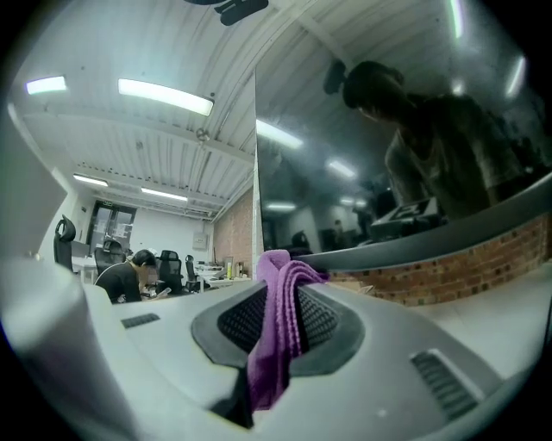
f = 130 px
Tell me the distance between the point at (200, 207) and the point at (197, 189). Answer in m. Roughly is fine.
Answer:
I get 0.8 m.
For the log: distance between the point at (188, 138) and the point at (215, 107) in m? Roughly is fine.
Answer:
0.6 m
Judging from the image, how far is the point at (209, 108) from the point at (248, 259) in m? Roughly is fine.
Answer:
roughly 2.2 m
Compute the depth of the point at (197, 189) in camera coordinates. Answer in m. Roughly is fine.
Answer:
Maybe 3.3 m.
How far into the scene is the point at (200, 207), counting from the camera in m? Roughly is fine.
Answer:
That's 3.9 m.
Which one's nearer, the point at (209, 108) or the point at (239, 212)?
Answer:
It looks like the point at (209, 108) is nearer.
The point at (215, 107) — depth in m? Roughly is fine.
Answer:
Depth: 1.4 m.
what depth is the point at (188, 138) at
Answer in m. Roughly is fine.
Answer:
Depth: 1.6 m.
